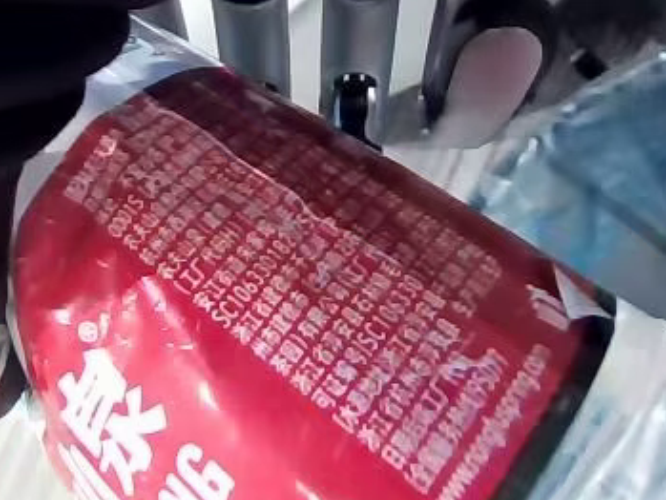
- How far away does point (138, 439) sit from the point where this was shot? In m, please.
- Its depth is about 0.072 metres.
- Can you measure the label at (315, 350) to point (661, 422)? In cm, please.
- Around 4.1 centimetres, point to point.
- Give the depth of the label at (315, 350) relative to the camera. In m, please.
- I'd say 0.070 metres.
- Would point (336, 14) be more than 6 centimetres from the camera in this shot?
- yes
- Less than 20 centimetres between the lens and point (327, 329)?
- yes
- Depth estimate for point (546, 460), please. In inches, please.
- Somewhere near 2.7 inches.
